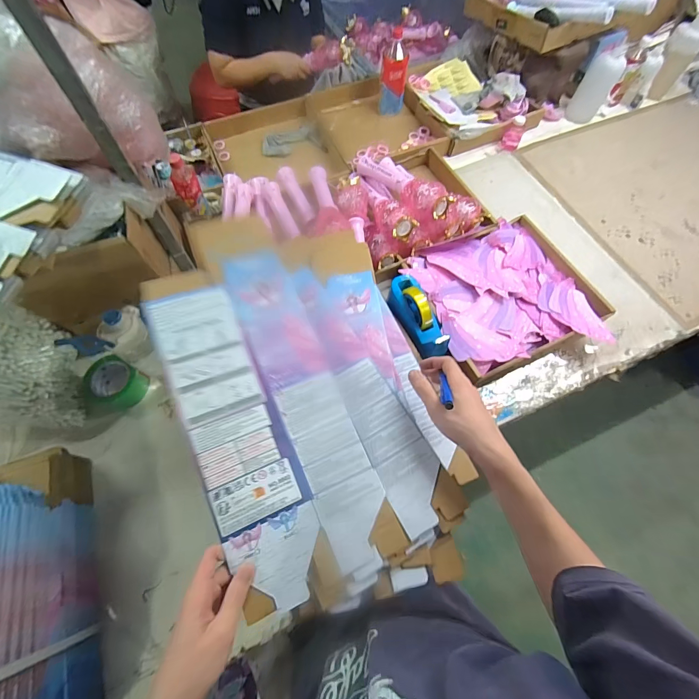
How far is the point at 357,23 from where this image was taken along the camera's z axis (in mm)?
2007

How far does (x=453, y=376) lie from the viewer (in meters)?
0.43

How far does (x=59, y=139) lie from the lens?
1.727ft

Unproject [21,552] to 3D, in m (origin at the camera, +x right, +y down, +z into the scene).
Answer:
(-0.464, 0.287, 0.482)

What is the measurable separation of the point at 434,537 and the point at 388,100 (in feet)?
4.38

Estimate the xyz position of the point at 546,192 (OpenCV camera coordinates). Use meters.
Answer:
(0.618, -0.491, 1.066)

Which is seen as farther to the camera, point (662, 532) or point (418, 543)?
point (662, 532)

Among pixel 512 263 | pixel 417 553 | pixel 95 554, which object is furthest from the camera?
pixel 512 263

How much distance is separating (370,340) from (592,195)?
103.4 centimetres

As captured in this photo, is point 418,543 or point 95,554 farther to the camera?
point 95,554

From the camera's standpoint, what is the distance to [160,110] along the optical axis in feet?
5.52

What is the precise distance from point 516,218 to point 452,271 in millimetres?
305

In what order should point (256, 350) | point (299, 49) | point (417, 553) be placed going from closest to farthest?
1. point (417, 553)
2. point (256, 350)
3. point (299, 49)

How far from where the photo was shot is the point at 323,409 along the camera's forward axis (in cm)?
43.5

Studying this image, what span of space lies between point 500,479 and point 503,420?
41.0 centimetres

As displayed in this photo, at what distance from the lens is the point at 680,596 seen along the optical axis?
135.3 centimetres

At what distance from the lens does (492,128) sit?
112.4 centimetres

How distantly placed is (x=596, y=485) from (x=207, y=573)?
163.6cm

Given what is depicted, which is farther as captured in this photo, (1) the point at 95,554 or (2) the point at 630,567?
(2) the point at 630,567

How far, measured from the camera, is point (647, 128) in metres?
1.22

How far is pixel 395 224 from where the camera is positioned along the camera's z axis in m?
0.84

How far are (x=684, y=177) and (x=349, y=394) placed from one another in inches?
56.23

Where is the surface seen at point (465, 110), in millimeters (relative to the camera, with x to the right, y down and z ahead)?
(398, -824, 1173)
